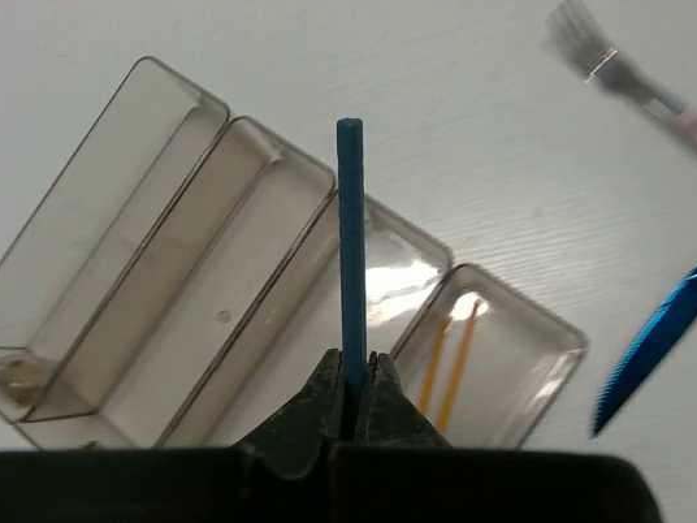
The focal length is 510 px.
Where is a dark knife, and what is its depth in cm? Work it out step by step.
Pixel: (683, 306)
Endpoints: (662, 302), (689, 326)
Apparent span = sqrt((689 - 662)^2 + (326 - 302)^2) = 36 px
Actual span: about 2.0 cm
Distance = focal length * actual span / apparent span = 510 * 2.0 / 36 = 28.3 cm
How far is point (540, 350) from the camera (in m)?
0.309
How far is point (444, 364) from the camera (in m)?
0.318
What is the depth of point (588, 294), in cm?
30.9
